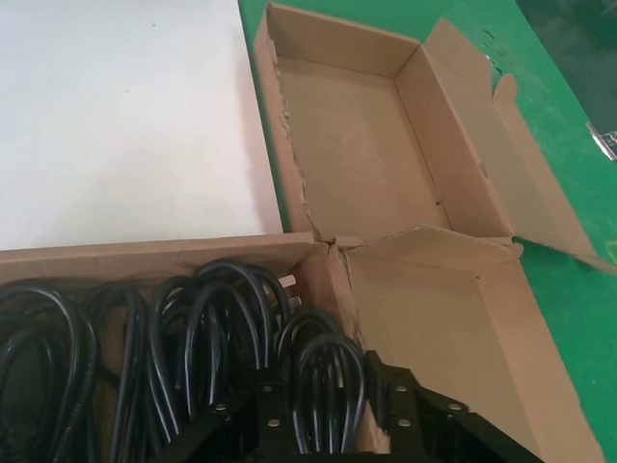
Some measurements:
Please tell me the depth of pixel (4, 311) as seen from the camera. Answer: ~16.4 cm
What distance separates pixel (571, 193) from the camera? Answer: ~47.0 cm
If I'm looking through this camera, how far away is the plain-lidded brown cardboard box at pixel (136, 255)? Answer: ~18.2 cm
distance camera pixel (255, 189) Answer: ~29.4 cm
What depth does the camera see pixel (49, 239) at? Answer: ~22.0 cm
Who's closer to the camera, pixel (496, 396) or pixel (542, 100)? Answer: pixel (496, 396)
